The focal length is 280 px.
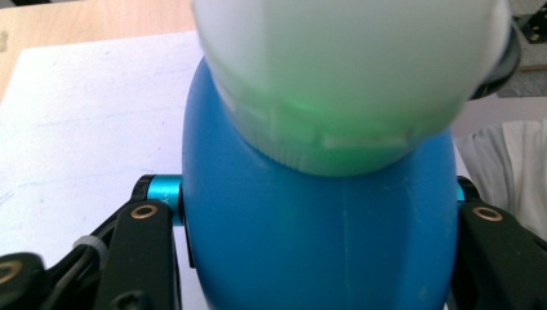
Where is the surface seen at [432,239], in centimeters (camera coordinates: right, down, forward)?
(3.7, 2.0, 6.5)

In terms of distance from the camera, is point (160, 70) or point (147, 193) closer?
point (147, 193)

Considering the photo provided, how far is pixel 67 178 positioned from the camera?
0.29m

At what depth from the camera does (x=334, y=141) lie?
6.6 centimetres

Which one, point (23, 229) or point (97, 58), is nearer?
point (23, 229)

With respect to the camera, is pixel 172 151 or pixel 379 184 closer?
pixel 379 184

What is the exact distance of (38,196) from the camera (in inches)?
10.93

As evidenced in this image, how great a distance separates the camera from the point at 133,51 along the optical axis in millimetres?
362

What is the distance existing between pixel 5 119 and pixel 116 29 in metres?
0.17

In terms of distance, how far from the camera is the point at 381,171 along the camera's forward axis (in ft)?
0.22

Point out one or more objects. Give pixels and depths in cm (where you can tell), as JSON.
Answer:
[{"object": "blue bottle", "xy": [310, 238], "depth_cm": 6.2}, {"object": "blurred cap", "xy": [348, 83]}]

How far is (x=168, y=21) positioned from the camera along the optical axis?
38.7cm

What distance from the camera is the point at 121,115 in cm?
31.8

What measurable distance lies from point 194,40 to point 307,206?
1.185 feet

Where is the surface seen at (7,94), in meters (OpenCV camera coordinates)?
(-0.320, -0.072, 0.335)

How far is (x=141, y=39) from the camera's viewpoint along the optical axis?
1.217 feet

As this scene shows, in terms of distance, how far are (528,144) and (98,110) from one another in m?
0.57
